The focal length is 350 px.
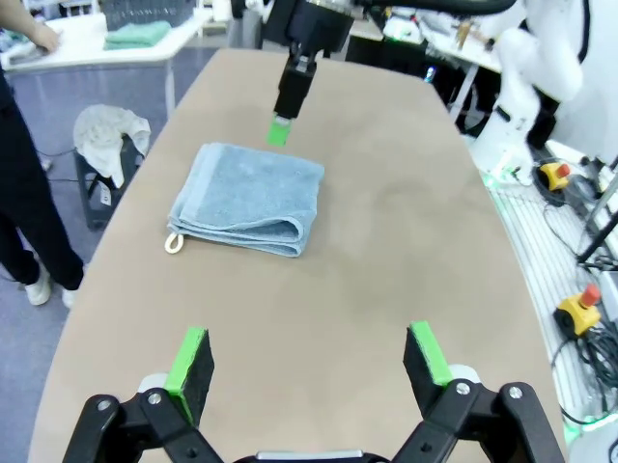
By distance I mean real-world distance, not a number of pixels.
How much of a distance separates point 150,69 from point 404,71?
214.9cm

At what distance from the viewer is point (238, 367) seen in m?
0.33

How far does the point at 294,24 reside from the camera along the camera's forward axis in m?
0.33

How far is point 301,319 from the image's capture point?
37.3 centimetres

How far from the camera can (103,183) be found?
1.25 metres

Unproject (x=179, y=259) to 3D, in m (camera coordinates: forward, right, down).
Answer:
(0.397, -0.152, 0.025)

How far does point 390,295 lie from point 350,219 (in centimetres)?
12.6

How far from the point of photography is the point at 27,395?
91.8cm

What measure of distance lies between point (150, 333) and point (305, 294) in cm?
17.7

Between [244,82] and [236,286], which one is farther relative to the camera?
[244,82]

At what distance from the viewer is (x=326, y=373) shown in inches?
13.24

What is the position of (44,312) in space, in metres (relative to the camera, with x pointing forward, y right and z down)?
(1.153, -1.099, 0.308)

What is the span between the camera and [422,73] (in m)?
1.77

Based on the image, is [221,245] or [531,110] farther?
[531,110]

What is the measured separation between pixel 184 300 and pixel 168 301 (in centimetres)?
1.9

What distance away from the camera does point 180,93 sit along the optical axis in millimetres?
2338

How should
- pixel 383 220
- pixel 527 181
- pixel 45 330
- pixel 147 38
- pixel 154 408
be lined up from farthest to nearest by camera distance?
pixel 45 330 > pixel 527 181 > pixel 147 38 > pixel 383 220 > pixel 154 408

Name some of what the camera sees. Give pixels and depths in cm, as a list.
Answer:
- crumpled pale cloth (111, 130): 119.9 cm
